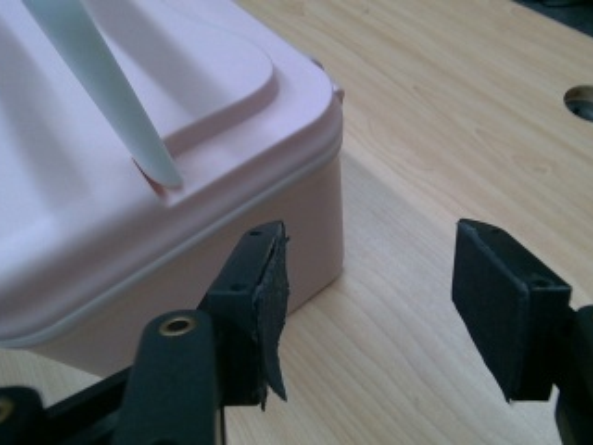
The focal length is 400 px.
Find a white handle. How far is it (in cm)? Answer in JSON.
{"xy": [152, 154], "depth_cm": 12.3}
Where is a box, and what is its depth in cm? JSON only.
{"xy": [89, 249], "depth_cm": 12.5}
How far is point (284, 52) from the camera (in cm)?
17.3
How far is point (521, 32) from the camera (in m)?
0.417
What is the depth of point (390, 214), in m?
0.301
